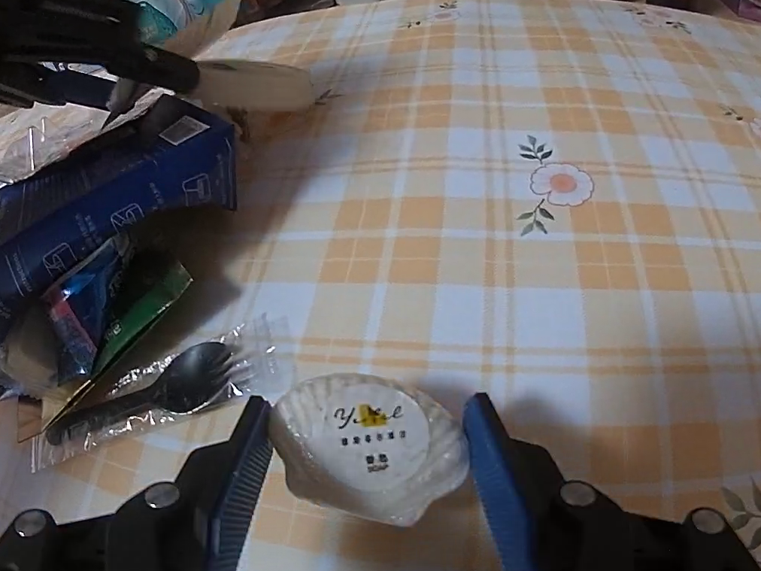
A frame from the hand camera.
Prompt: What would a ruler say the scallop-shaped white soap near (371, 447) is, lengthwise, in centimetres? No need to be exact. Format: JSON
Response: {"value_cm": 5}

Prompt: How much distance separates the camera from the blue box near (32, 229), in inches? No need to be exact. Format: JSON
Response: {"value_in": 6}

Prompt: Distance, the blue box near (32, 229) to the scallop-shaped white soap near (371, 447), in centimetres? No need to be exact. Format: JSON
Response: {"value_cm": 16}

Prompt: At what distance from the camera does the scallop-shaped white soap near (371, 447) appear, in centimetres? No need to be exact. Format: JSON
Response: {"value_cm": 11}

